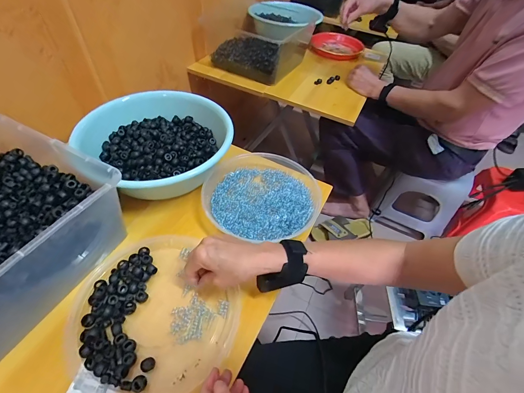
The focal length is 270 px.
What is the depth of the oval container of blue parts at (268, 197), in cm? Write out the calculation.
Edges: (200, 195), (321, 195)
Actual span ≈ 24.9 cm
Span in pixels = 321 − 200 = 121 px
Depth = focal length × actual span / span in pixels = 270 × 24.9 / 121 = 55.6 cm
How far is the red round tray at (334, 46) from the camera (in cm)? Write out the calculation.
Edges: (310, 41), (363, 50)
Actual span ≈ 23.1 cm
Span in pixels = √((363 − 310)² + (50 − 41)²) = 54 px
Depth = focal length × actual span / span in pixels = 270 × 23.1 / 54 = 115.5 cm
